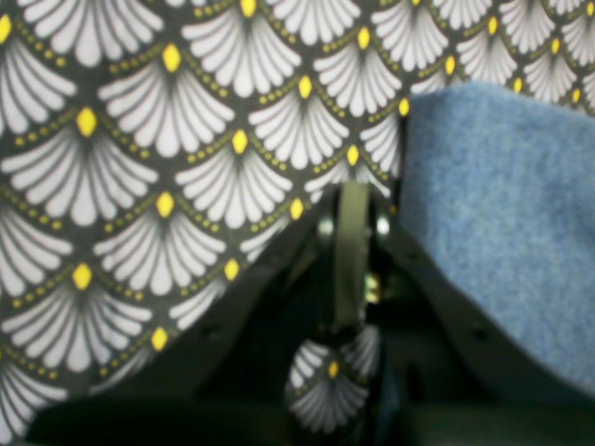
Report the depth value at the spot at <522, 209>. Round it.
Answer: around 5 in
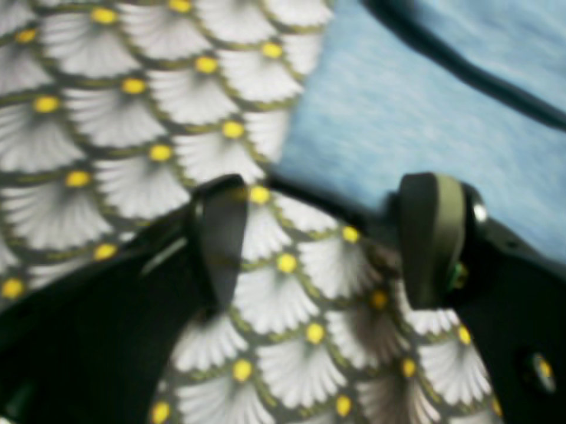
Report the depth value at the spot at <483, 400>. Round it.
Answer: around 5 in
